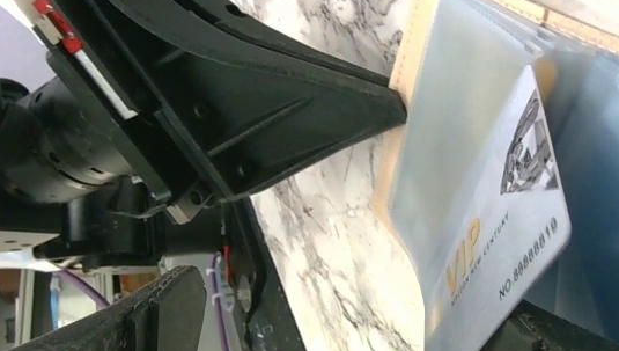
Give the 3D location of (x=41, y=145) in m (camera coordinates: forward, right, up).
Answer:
(0.241, -0.124, 0.014)

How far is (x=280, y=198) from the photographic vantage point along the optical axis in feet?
1.155

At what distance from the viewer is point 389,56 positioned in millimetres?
216

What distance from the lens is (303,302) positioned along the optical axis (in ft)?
1.041

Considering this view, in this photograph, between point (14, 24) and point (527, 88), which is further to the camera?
point (14, 24)

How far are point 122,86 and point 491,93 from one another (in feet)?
0.427

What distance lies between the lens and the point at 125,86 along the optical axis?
0.192m

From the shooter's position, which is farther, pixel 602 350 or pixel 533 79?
pixel 533 79

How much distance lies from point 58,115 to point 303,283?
16.7 centimetres

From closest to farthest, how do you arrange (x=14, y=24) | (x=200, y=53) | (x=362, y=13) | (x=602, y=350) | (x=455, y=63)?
(x=602, y=350)
(x=455, y=63)
(x=200, y=53)
(x=362, y=13)
(x=14, y=24)

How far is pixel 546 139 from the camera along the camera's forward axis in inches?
3.75

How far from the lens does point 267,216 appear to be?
14.94 inches

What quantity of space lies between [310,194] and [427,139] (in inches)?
5.34

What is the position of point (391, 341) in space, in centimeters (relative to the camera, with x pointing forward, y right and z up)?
(21.8, 3.7, -7.4)

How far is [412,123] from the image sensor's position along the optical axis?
0.605ft

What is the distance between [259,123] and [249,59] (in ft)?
0.083

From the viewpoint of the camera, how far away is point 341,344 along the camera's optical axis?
0.267m

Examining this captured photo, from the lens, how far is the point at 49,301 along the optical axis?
2.390 m

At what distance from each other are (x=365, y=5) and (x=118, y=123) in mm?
120

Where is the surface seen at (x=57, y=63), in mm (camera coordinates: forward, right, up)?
(192, -92, 41)

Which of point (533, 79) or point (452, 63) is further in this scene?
point (452, 63)

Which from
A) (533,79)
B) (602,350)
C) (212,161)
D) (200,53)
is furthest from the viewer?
(212,161)

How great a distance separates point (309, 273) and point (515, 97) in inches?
8.21
